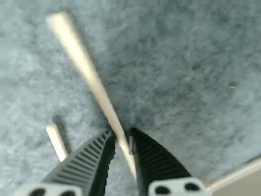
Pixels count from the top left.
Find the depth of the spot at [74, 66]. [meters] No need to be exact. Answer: 0.11 m
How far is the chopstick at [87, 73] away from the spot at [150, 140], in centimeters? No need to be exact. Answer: 5 cm
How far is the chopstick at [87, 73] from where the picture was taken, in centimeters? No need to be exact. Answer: 11 cm
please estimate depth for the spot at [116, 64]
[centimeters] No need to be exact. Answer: 11 cm
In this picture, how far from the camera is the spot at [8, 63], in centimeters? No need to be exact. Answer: 11 cm
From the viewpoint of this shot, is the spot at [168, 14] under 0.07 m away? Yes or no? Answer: no
